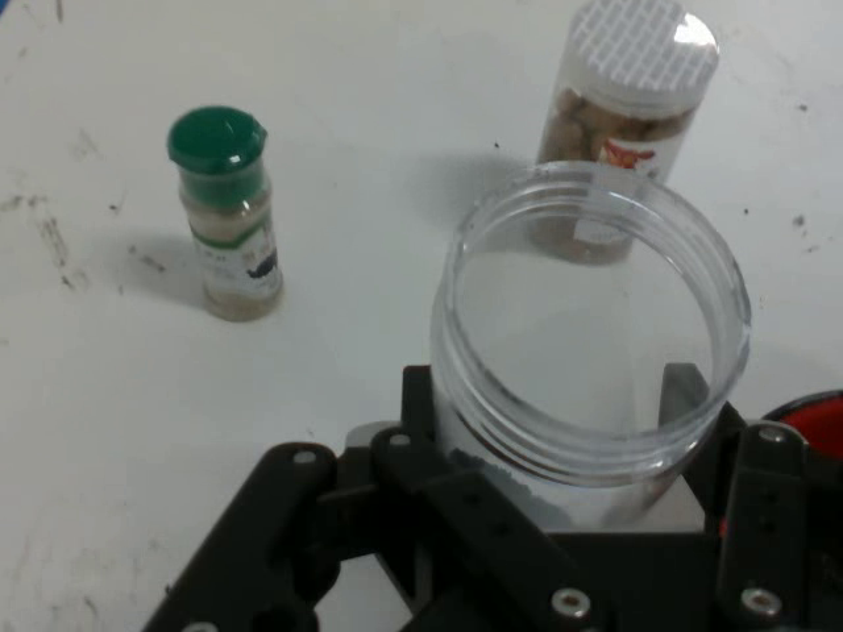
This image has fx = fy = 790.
For the green-capped spice bottle, the stationary target, which direction must the jar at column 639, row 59 be moved horizontally in the image?
=> left
With fingers that open to 0.7 inches, is the green-capped spice bottle too wide for the gripper to close around it? (Y/N)
=> Y
